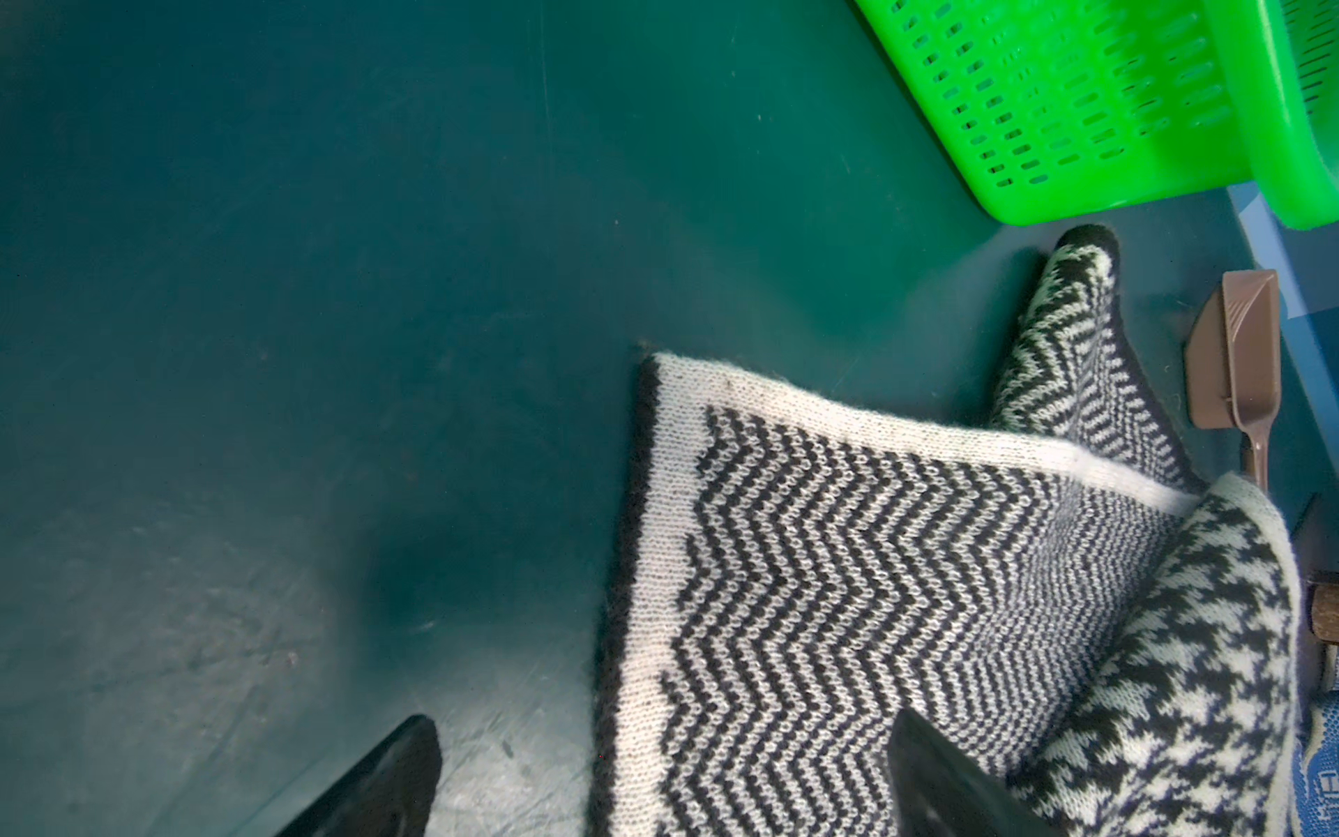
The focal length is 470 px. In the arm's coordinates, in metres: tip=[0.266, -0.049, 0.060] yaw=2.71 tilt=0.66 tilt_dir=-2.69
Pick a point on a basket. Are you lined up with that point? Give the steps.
Basket: at (1090, 106)
Spot straight below the gripper: (593, 625)
Gap right in the picture ~ 0.153 m
Gap up in the picture ~ 0.155 m
Picture right, in the arm's axes = (cos(yaw), sin(yaw)) = (cos(2.71), sin(2.71)) = (-0.908, 0.418)
Picture up, in the arm's axes = (-sin(yaw), cos(yaw)) = (-0.418, -0.908)
Move = gap right * picture right + gap up * picture up = 0.153 * (-0.908, 0.418) + 0.155 * (-0.418, -0.908) = (-0.204, -0.077) m
New position = tip + move = (0.266, -0.049) + (-0.204, -0.077) = (0.062, -0.126) m
Distance to move = sqrt((-0.204)**2 + (-0.077)**2) = 0.218 m
Lined up (within 0.02 m)? 0.218 >= 0.02, so no
